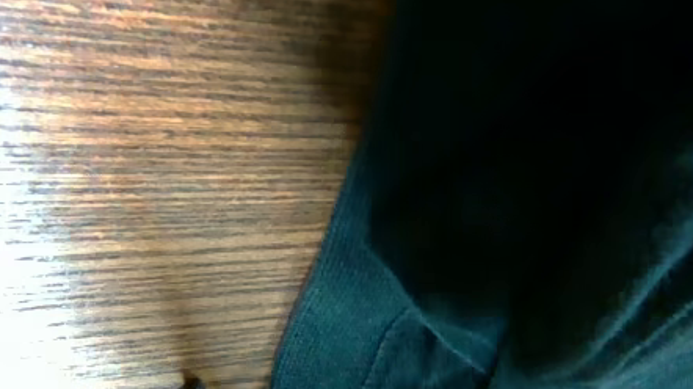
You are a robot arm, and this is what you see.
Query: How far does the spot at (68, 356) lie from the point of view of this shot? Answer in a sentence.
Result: That's 8.1 centimeters.
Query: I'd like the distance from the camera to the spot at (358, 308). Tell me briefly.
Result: Maybe 8.6 centimeters.
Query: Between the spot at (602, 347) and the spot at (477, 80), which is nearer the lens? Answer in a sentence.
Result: That would be the spot at (477, 80).
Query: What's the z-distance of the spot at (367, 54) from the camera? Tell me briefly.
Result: 6.3 centimeters, roughly.
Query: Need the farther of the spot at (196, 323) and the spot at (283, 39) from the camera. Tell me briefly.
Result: the spot at (196, 323)
